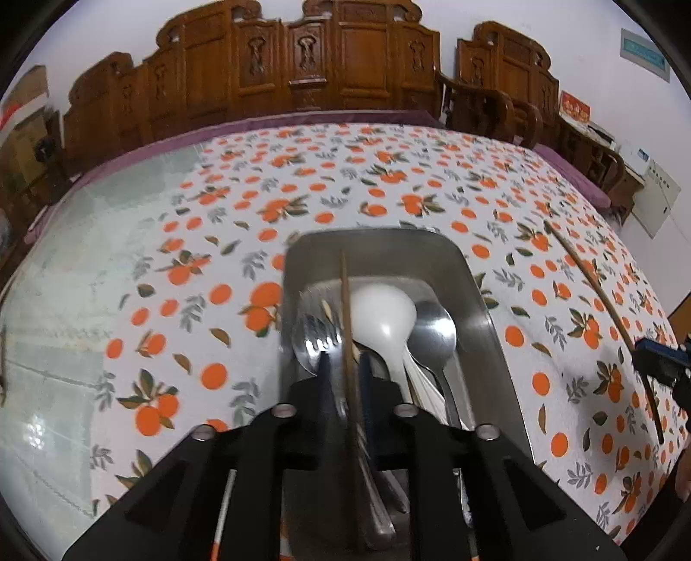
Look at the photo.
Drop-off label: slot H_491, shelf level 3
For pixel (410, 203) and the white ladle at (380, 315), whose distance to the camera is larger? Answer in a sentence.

Pixel (410, 203), it's more distant.

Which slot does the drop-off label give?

The drop-off label gives slot H_491.

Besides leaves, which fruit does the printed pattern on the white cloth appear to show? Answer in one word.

Oranges

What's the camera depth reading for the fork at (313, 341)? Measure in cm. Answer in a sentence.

The depth is 17.0 cm.

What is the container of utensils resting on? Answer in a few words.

A table covered with a patterned cloth

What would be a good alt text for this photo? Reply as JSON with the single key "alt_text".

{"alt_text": "A robot gripper over a grey container of utensils on a table, with carved wooden furniture behind"}

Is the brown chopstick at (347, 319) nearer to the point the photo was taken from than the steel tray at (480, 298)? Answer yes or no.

No

